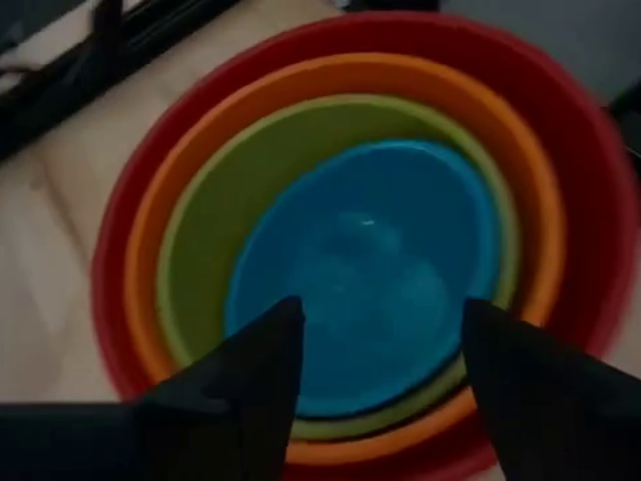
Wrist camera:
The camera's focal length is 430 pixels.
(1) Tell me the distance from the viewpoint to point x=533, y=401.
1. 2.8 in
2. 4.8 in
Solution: 1
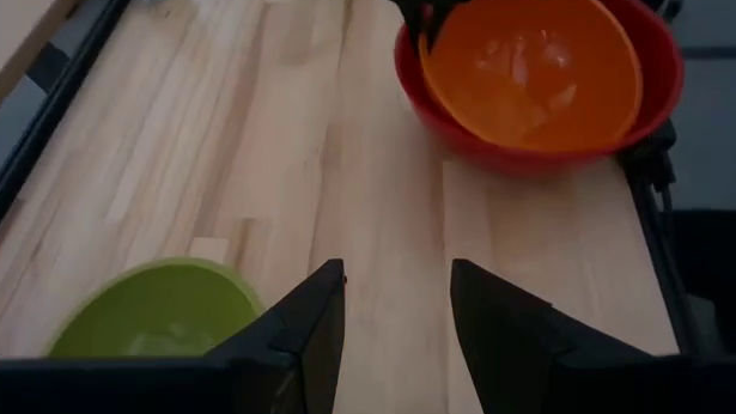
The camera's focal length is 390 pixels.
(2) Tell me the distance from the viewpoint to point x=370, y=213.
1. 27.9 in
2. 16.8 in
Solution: 2
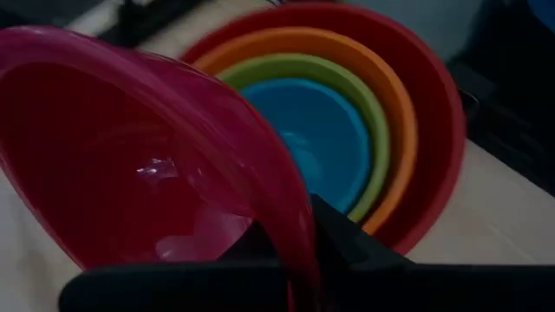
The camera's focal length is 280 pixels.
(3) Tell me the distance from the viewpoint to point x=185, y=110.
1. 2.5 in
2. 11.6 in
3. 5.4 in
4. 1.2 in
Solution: 1
